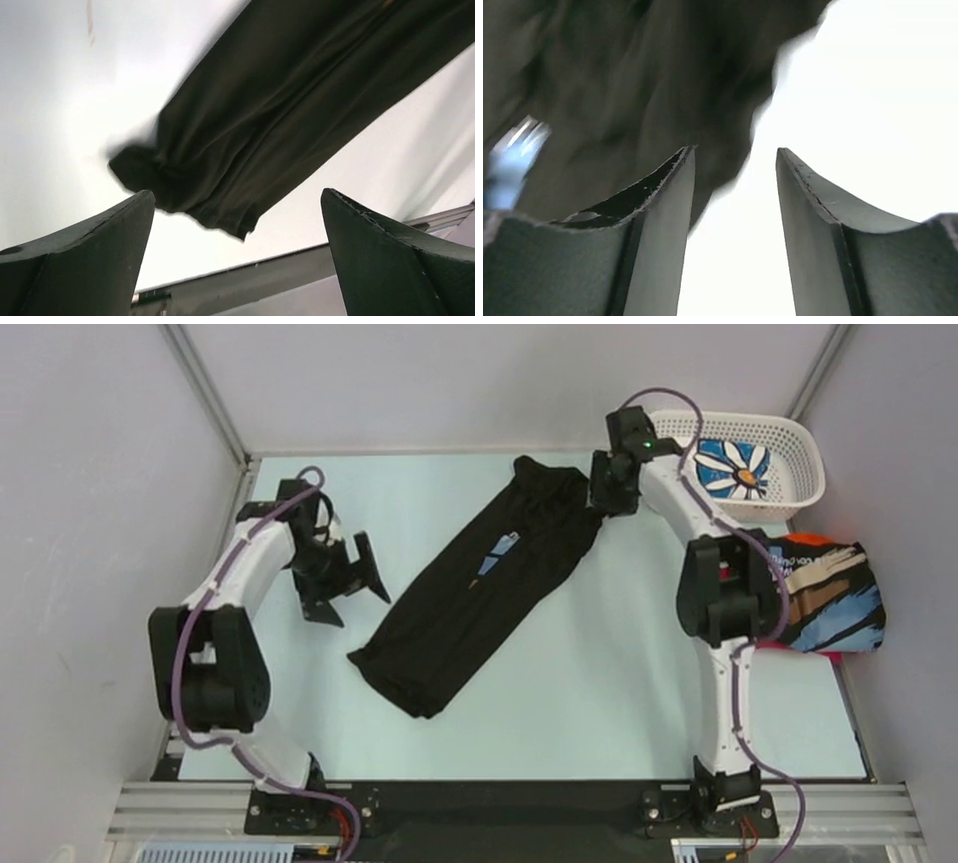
In this picture, the cloth near (632, 36) is left of the gripper or right? Reply in plain English.
=> Left.
What advance is still needed to bring the fingertips level with the cloth near (632, 36)? Reply in plain English.
=> About 8.6 centimeters.
